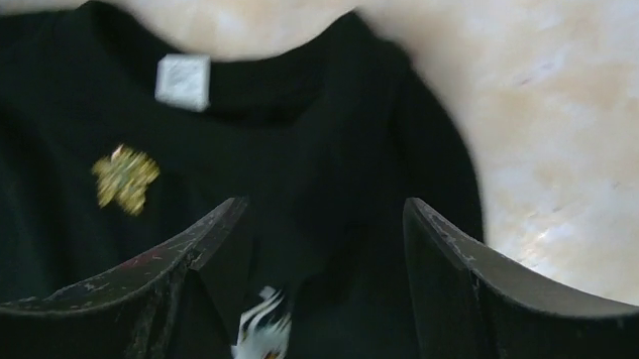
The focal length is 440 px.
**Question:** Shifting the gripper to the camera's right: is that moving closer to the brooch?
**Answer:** no

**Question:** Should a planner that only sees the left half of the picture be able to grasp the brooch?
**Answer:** yes

